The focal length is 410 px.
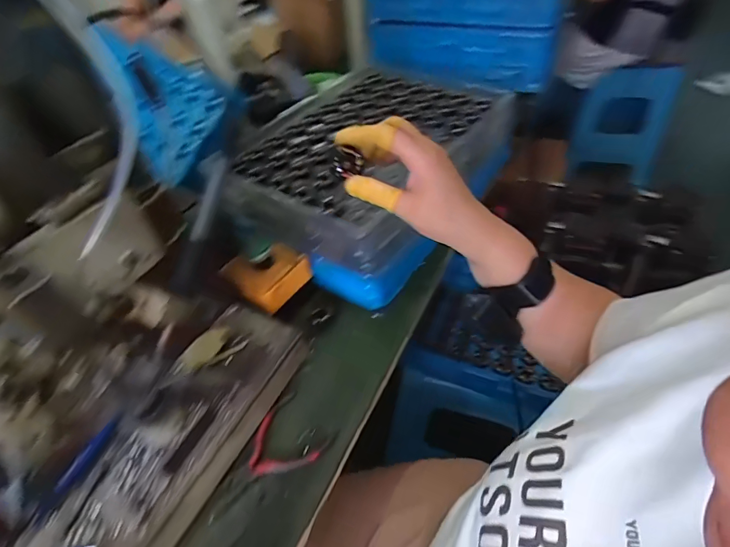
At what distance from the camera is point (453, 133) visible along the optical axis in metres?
0.547

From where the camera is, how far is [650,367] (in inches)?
9.96

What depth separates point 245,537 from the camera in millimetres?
345

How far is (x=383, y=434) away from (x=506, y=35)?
2.699 feet

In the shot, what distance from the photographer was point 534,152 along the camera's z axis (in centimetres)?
140.6

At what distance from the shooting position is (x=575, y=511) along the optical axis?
0.243m

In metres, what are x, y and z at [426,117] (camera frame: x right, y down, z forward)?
(0.087, -0.220, 0.583)

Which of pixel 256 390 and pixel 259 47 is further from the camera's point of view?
pixel 259 47

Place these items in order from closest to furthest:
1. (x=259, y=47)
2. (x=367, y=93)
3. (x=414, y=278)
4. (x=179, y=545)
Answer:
1. (x=179, y=545)
2. (x=414, y=278)
3. (x=367, y=93)
4. (x=259, y=47)

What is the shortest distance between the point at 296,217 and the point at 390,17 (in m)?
0.603

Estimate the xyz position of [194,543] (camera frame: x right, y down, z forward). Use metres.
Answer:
(-0.143, 0.225, 0.345)

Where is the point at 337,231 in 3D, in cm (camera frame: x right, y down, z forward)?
(-3.0, -4.4, 43.9)

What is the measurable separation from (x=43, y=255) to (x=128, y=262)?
4.8 centimetres

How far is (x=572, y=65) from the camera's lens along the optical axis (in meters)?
1.435

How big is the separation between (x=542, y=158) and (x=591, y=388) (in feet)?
4.310

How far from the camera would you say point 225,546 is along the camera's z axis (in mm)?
342

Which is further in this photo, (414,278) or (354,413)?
(414,278)

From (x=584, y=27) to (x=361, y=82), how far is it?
1.042 meters

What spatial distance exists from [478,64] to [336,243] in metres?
0.603

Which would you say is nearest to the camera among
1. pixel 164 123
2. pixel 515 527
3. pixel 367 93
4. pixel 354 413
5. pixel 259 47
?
pixel 515 527

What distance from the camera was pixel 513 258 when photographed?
1.190 ft

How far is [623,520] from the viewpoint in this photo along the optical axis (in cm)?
22.2
